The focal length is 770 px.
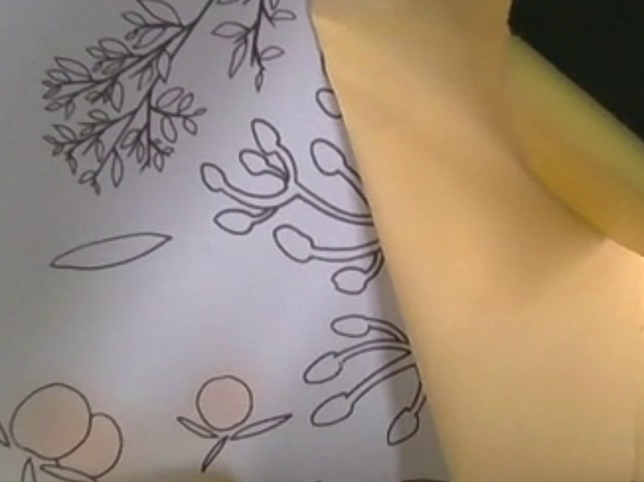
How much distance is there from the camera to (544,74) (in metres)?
0.060

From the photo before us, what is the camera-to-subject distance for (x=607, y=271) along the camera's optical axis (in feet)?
0.305

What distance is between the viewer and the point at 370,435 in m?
0.098

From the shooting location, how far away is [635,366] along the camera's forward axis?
0.095 metres

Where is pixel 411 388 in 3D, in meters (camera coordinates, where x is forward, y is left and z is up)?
(0.098, -0.012, -0.019)

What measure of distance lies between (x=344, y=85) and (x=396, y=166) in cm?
1.2

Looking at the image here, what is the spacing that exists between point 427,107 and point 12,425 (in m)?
0.063

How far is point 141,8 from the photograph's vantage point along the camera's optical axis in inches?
3.79

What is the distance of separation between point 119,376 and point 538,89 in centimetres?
6.3

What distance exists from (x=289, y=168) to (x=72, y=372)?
0.036 meters

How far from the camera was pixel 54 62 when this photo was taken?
3.80 inches

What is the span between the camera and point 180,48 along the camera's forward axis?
0.316ft

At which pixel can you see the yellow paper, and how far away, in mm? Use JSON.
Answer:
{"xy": [522, 344], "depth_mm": 94}

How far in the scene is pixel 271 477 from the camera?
98 mm

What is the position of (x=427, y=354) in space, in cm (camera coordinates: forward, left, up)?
(9.5, -1.3, -1.4)
